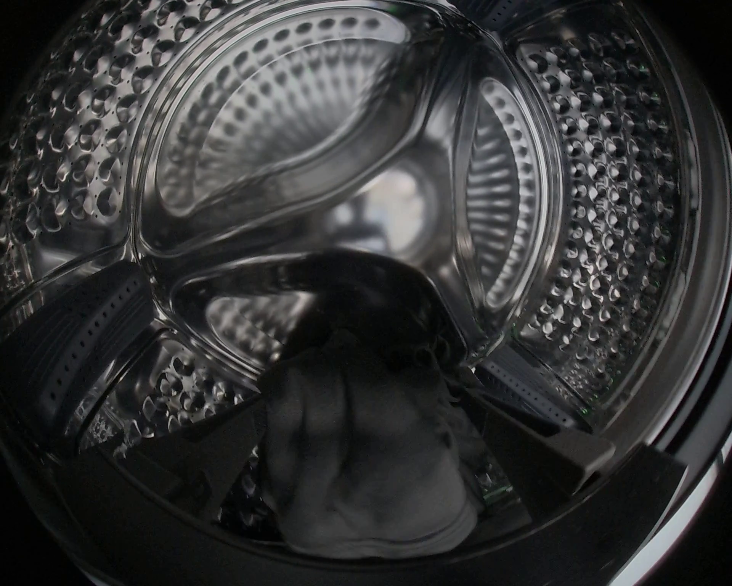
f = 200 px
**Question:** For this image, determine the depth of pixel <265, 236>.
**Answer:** 5.8 inches

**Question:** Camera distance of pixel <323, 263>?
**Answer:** 6.2 inches

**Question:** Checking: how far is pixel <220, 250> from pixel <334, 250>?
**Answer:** 4.1 inches

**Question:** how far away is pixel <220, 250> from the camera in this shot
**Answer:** 5.9 inches

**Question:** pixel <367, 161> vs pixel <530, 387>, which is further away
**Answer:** pixel <530, 387>

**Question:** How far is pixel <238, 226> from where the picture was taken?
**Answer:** 5.6 inches

